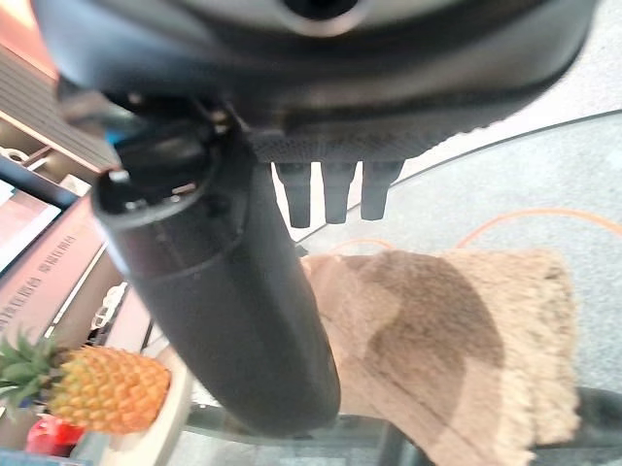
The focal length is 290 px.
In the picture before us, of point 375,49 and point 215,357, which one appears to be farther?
point 215,357

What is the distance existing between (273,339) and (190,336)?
0.065ft

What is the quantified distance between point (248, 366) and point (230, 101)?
61 mm

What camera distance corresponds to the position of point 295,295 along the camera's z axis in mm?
77

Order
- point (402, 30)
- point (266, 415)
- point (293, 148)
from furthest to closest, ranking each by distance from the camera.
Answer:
point (266, 415)
point (293, 148)
point (402, 30)

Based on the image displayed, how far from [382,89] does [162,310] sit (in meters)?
0.063

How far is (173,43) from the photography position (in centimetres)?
4.2

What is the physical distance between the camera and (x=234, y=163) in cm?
6.1

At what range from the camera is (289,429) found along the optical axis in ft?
0.307

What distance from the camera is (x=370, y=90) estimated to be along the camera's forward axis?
5.0 centimetres

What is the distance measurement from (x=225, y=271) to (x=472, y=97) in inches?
2.24

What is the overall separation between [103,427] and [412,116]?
0.441m

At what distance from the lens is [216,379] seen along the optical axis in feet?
0.250

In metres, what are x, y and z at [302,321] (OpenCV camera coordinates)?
(-0.003, 0.021, 0.079)

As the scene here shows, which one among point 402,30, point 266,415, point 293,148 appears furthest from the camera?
point 266,415

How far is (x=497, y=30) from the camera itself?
4.2 centimetres

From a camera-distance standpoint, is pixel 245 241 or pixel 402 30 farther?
pixel 245 241

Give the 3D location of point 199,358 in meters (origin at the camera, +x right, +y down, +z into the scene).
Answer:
(-0.028, 0.029, 0.073)

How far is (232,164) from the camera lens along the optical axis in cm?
6.1

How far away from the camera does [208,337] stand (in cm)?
6.9

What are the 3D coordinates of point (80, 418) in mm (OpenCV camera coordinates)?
(-257, 194, 321)

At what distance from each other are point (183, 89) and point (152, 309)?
0.047 metres

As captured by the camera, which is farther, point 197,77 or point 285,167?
point 285,167
